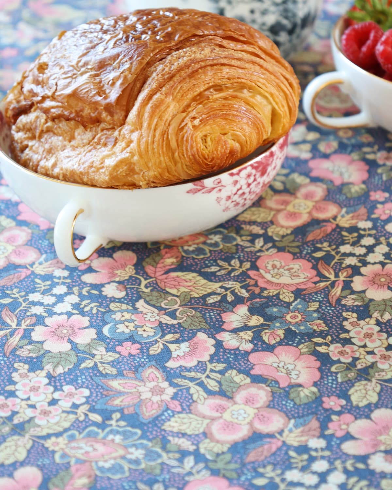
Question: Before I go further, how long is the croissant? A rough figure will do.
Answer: It comes to about 12 centimetres.

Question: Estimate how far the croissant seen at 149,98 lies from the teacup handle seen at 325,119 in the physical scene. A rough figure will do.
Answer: Just about 13 centimetres.

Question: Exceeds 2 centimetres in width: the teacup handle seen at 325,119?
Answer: yep

